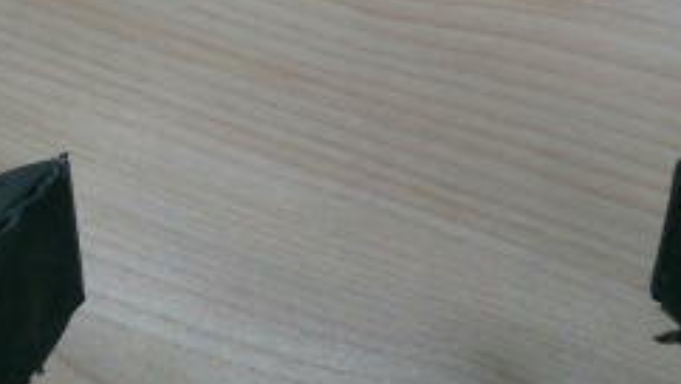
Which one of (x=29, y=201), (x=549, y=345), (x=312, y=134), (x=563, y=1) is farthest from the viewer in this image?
(x=563, y=1)

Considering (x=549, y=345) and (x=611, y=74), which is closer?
(x=549, y=345)

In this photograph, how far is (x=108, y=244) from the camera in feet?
0.461

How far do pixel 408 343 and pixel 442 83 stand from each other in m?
0.073

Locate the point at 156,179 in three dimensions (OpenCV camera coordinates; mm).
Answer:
(-45, -3, 149)

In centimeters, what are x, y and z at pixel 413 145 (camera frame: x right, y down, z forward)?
(1.9, -1.2, 16.0)

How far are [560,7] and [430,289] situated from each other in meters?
0.103

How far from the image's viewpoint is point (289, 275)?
14.1 cm

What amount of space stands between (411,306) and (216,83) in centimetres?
7.8

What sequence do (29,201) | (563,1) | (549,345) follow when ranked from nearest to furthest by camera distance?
1. (29,201)
2. (549,345)
3. (563,1)

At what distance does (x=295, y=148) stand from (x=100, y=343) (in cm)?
6.4

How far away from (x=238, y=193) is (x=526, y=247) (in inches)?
2.75

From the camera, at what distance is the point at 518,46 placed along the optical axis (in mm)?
178

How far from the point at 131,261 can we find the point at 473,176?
8.5cm

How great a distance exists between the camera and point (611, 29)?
184mm

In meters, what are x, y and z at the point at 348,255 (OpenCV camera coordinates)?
(0.002, 0.014, 0.144)

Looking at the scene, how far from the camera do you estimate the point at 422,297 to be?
0.141 meters

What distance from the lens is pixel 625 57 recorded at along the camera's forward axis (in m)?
0.179

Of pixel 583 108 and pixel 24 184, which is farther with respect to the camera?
pixel 583 108

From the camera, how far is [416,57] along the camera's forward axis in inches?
6.84

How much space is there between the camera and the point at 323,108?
16.3 centimetres

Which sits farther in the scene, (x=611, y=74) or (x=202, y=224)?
(x=611, y=74)

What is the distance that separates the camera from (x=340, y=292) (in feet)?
0.459
